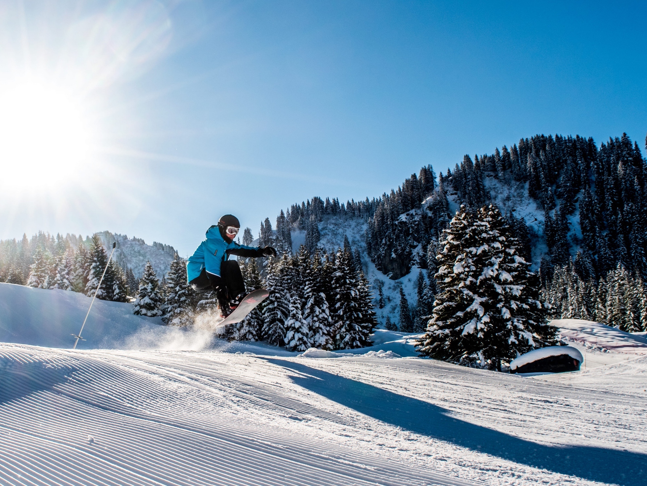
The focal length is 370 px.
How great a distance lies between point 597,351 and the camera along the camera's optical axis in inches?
1292

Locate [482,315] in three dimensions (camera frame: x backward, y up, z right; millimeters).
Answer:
(-18589, -3491, 7484)

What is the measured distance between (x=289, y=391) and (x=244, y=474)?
14.8 feet

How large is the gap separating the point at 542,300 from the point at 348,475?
21.4 metres

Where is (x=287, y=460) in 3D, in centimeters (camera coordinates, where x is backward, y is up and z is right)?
(-340, -200, -34)

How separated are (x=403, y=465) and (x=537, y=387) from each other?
8.61 metres

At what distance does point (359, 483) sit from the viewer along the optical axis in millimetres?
2955

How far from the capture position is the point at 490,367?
18.1 meters

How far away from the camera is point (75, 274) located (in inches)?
1845

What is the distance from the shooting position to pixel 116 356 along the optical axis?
849cm

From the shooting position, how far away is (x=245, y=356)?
13390 mm

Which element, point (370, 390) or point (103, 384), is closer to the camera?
point (103, 384)

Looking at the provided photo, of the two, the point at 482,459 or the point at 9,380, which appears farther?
the point at 9,380

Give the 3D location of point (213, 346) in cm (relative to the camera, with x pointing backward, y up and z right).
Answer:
(-2662, -764, -814)

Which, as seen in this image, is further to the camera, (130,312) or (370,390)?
(130,312)

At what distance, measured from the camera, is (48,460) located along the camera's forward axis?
2.90 meters

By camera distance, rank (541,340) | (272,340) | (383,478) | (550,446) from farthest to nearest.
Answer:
(272,340) > (541,340) > (550,446) > (383,478)

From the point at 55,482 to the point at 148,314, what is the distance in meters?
40.2

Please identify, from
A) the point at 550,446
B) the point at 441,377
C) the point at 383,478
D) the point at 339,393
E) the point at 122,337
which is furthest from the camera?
the point at 122,337

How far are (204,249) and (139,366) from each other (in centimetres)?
282

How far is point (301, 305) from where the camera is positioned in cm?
3409

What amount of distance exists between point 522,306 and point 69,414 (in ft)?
63.7

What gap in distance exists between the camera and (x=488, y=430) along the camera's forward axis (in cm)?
572
